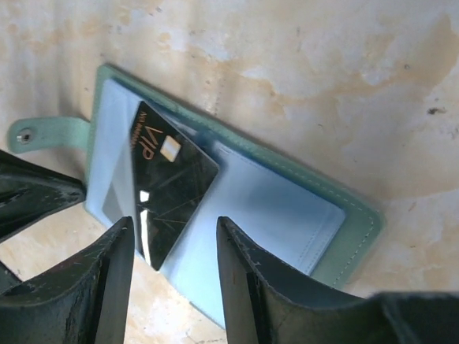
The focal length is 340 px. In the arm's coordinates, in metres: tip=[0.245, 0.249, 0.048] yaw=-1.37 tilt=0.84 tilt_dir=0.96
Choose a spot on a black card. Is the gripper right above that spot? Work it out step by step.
Black card: pixel (165, 186)
Where the gripper would land: (204, 207)
Gap right in the image ≈ -0.022 m
Gap up in the image ≈ 0.007 m
Image right, in the arm's axes = (cos(yaw), sin(yaw)) = (cos(-1.37), sin(-1.37)) = (0.199, -0.980)
Image up, in the arm's axes = (-sin(yaw), cos(yaw)) = (0.980, 0.199)
Move = gap right × image right + gap up × image up = -0.022 × (0.199, -0.980) + 0.007 × (0.980, 0.199) = (0.002, 0.023) m
Target = tip + move = (0.245, 0.249) + (0.002, 0.023) = (0.247, 0.272) m
Distance to move = √(0.002² + 0.023²) = 0.023 m
Lined up (within 0.02 m)? 0.023 ≥ 0.02, so no
